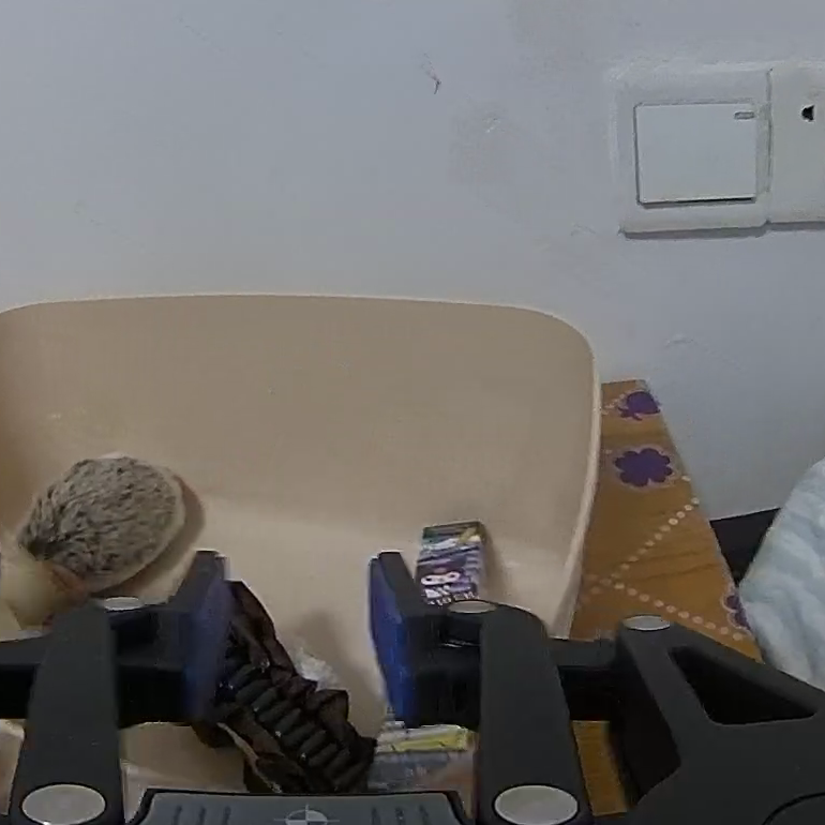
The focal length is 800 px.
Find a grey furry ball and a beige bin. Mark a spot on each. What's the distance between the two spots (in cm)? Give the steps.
Grey furry ball: at (109, 518), depth ≈ 35.6 cm
Beige bin: at (324, 431), depth ≈ 35.3 cm
Difference across the image ≈ 10.6 cm
Depth difference = 35.6 - 35.3 = 0.3 cm
Straight-line distance = sqrt(difference across the image^2 + depth difference^2) = sqrt(10.6^2 + 0.3^2) = 10.6 cm
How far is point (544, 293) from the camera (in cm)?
42.9
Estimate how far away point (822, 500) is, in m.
0.33
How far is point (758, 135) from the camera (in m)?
0.37
